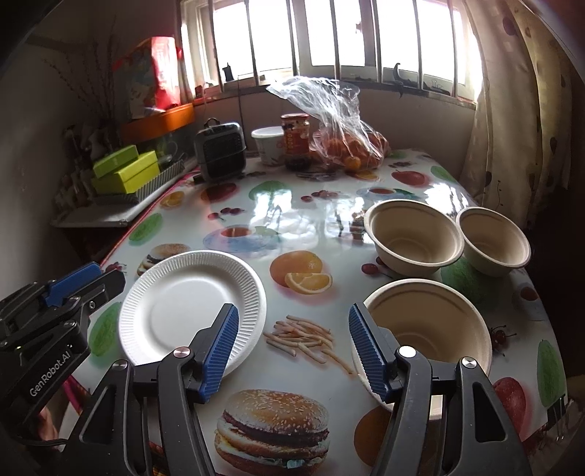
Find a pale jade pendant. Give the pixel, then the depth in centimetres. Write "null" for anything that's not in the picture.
null
Give the pixel coordinates of a white tub. Write "null" for anything that's not in the picture.
(269, 145)
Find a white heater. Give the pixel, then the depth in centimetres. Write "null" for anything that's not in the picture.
null
jar visible? Return a boolean.
true
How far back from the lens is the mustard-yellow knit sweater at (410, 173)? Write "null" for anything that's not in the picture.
null
